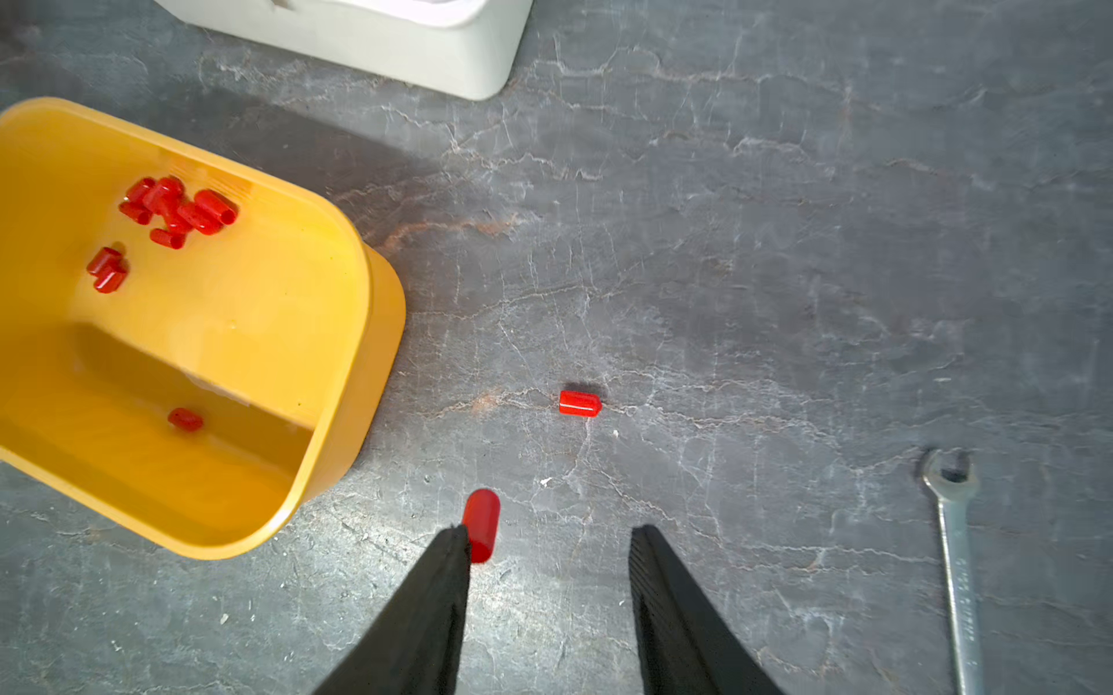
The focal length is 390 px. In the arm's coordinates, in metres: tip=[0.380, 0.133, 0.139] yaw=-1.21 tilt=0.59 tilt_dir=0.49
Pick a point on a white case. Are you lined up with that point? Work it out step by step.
White case: pixel (438, 44)
Where the gripper would land: (570, 461)
Error right in the picture ≈ -0.065 m
Error up in the picture ≈ 0.202 m
Picture right, in the arm's axes = (cos(yaw), sin(yaw)) = (cos(-1.21), sin(-1.21)) = (0.353, -0.936)
Picture up, in the arm's axes = (-sin(yaw), cos(yaw)) = (0.936, 0.353)
Move = error right × picture right + error up × picture up = -0.065 × (0.353, -0.936) + 0.202 × (0.936, 0.353) = (0.166, 0.132) m
New position = tip + move = (0.380, 0.133) + (0.166, 0.132) = (0.546, 0.265) m
Distance to move = √(0.166² + 0.132²) = 0.212 m
Lined up (within 0.02 m)? 0.212 ≥ 0.02, so no
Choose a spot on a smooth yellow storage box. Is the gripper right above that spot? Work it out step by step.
Smooth yellow storage box: pixel (249, 329)
Where the gripper would land: (570, 461)
Error right in the picture ≈ -0.204 m
Error up in the picture ≈ 0.073 m
Picture right, in the arm's axes = (cos(yaw), sin(yaw)) = (cos(-1.21), sin(-1.21)) = (0.353, -0.936)
Picture up, in the arm's axes = (-sin(yaw), cos(yaw)) = (0.936, 0.353)
Move = error right × picture right + error up × picture up = -0.204 × (0.353, -0.936) + 0.073 × (0.936, 0.353) = (-0.004, 0.217) m
New position = tip + move = (0.380, 0.133) + (-0.004, 0.217) = (0.376, 0.350) m
Distance to move = √((-0.004)² + 0.217²) = 0.217 m
Lined up (within 0.02 m)? 0.217 ≥ 0.02, so no
